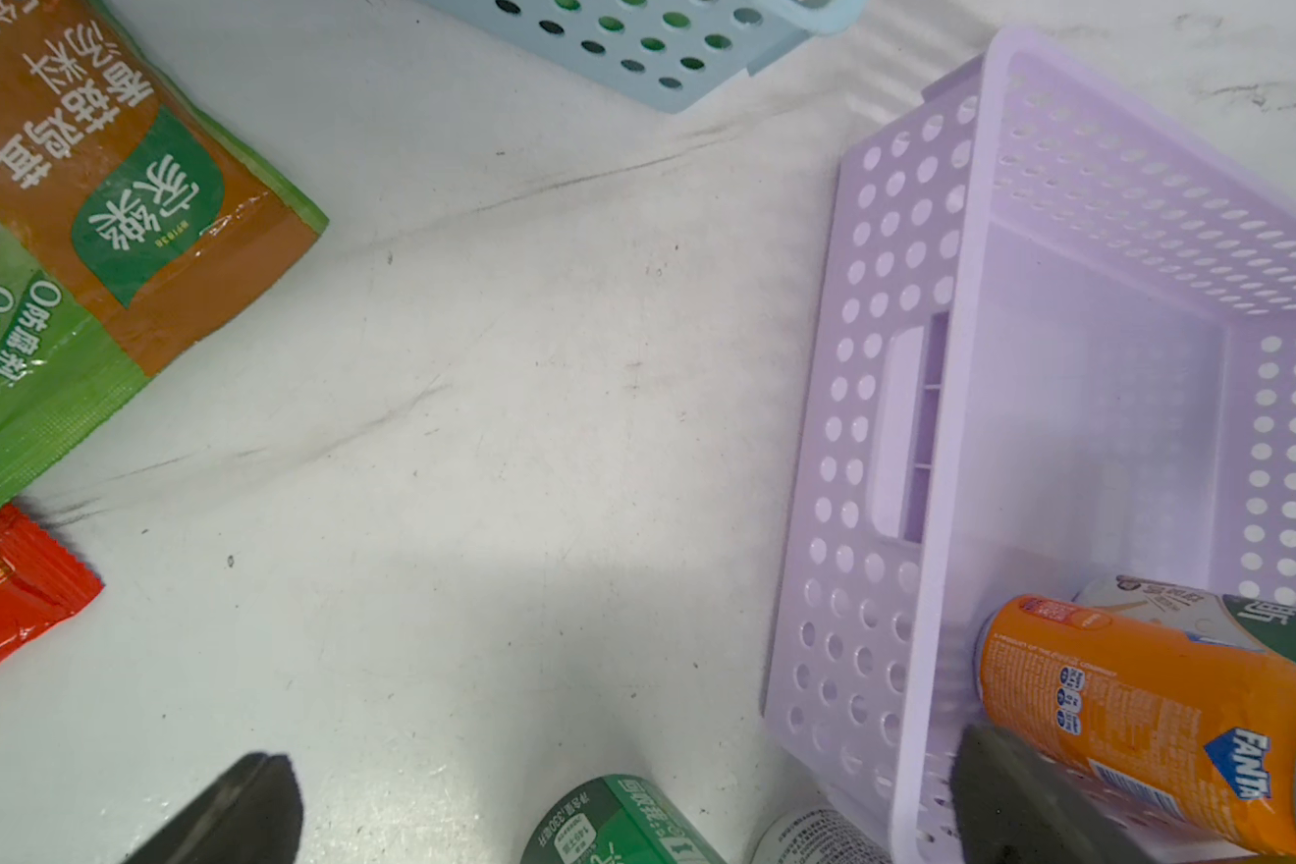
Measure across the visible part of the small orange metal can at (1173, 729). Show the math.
Actual span ≈ 6.0 cm
Edges: (1143, 802), (1211, 642)
Apparent span = √((1211 − 1143)² + (802 − 642)²) = 174 px
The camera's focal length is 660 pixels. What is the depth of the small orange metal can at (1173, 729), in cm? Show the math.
Distance = focal length × actual span ÷ apparent span = 660 × 6.0 ÷ 174 = 22.8 cm
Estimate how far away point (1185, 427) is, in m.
0.380
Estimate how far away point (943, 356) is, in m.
0.208
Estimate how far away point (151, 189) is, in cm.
17.5
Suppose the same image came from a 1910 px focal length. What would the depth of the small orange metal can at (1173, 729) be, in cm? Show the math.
Distance = focal length × actual span ÷ apparent span = 1910 × 6.0 ÷ 174 = 65.9 cm
